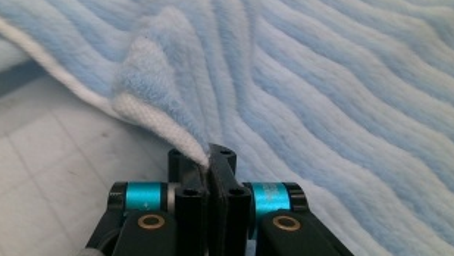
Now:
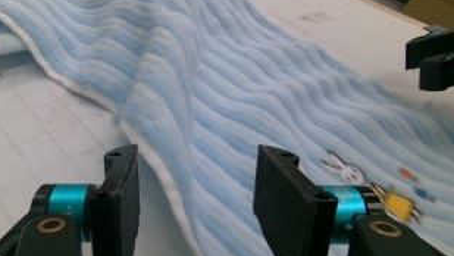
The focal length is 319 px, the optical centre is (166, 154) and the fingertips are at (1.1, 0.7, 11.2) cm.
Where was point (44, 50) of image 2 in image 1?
[62, 56]
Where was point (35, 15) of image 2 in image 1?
out of view
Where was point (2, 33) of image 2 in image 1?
out of view
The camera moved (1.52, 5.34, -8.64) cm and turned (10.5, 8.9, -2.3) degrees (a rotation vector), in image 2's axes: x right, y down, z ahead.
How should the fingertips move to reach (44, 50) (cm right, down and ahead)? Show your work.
In image 1: (62, 56)
Lens distortion: small
Without the rotation = (62, 56) rotated by (-10.5, -8.9, 2.3) degrees = (12, 108)
Disparity in y = 108 - 50 = 58 px
Pixels from centre = 108 - 154 = -46 px
Depth = (focal length * move down - pixels from centre * move ahead) / disparity = (319 * 5.34 - (-46) * (-8.64)) / 58 = (1703.46 - 397.44) / 58 = 1306.02 / 58 = 22.5 cm
Right of the camera = (x - centre x) * depth / focal length = (44 - 166) * 22.5 / 319 = -8.6 cm
Down from the camera = (y - centre y) * depth / focal length = (50 - 154) * 22.5 / 319 = -7.3 cm
From the fingertips = (right, down, depth) - fingertips = (-8.6, -7.3, 22.5) - (1.1, 0.7, 11.2) = (-9.7, -8.0, 11.3) cm
Would closing now pinch that exact spot? no
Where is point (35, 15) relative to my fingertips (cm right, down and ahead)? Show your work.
In image 1: out of view, so can't triangulate
Depth ≈ 22.4 cm
Right of the camera = (x - centre x) * depth / focal length = (35 - 166) * 22.4 / 319 = -9.2 cm
Down from the camera = (y - centre y) * depth / focal length = (15 - 154) * 22.4 / 319 = -9.8 cm
From the fingertips = (right, down, depth) - fingertips = (-9.2, -9.8, 22.4) - (1.1, 0.7, 11.2) = (-10.3, -10.5, 11.2) cm
Would closing now pinch that exact spot? no
